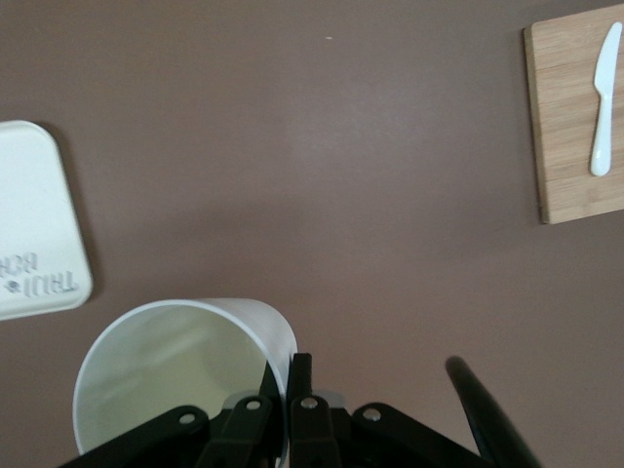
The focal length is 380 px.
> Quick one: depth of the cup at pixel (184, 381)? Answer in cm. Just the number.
19.7
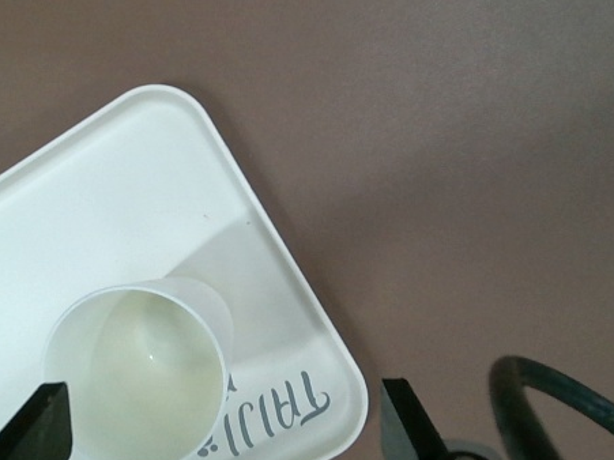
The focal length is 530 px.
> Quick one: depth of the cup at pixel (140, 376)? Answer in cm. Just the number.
27.1
